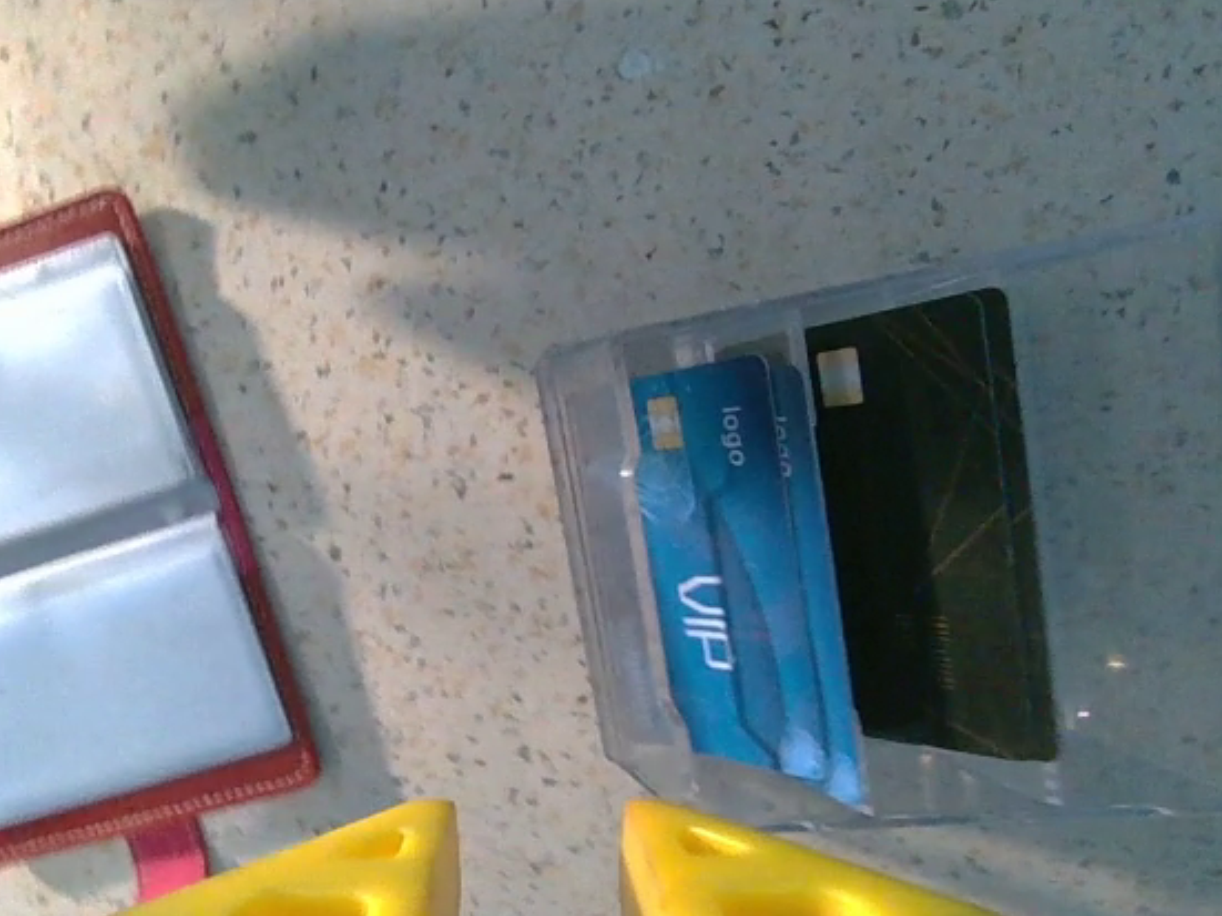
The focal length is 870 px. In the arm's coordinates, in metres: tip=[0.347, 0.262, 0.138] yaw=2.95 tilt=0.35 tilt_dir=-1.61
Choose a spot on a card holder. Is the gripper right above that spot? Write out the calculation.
Card holder: pixel (58, 535)
Spot straight below the gripper: (566, 600)
Offset right in the image ~ -0.128 m
Offset up in the image ~ 0.018 m
Image right, in the arm's axes = (cos(yaw), sin(yaw)) = (cos(2.95), sin(2.95)) = (-0.982, 0.190)
Image up, in the arm's axes = (-sin(yaw), cos(yaw)) = (-0.190, -0.982)
Move = offset right * image right + offset up * image up = -0.128 * (-0.982, 0.190) + 0.018 * (-0.190, -0.982) = (0.122, -0.042) m
New position = tip + move = (0.347, 0.262) + (0.122, -0.042) = (0.469, 0.220) m
Distance to move = sqrt(0.122**2 + (-0.042)**2) = 0.129 m
Lined up (within 0.02 m)? 0.129 >= 0.02, so no
